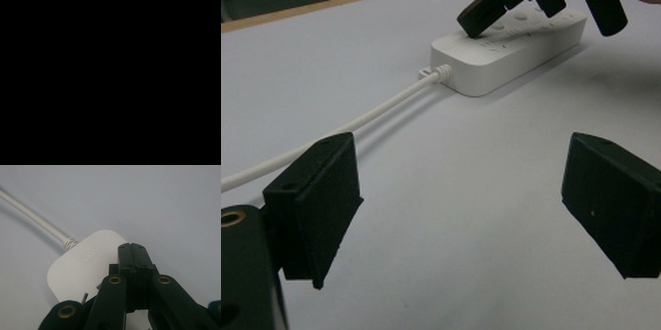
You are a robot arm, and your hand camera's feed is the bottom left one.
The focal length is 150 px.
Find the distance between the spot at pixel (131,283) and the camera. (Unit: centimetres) 7.6
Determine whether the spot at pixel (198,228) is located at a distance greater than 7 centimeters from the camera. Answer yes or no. Yes.
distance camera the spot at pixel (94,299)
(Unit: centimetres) 7.1
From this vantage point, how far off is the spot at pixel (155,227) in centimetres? 16.6
